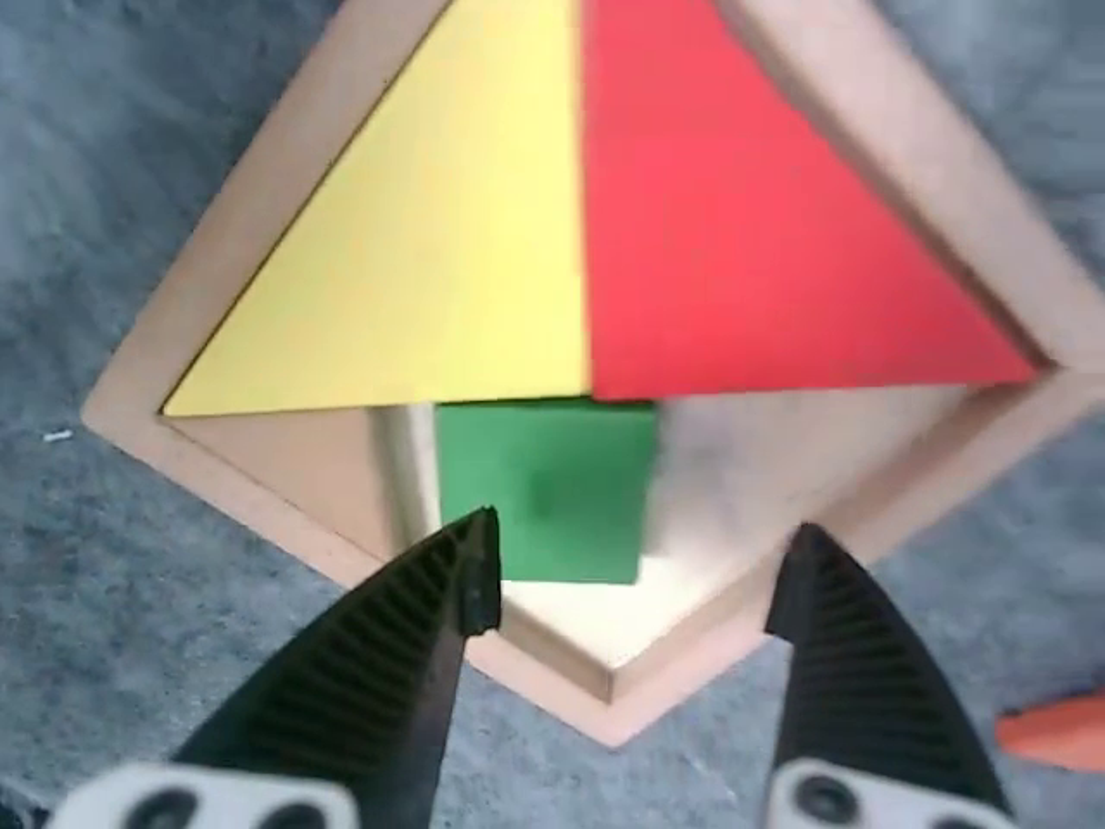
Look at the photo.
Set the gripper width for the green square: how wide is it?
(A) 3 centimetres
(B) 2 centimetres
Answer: A
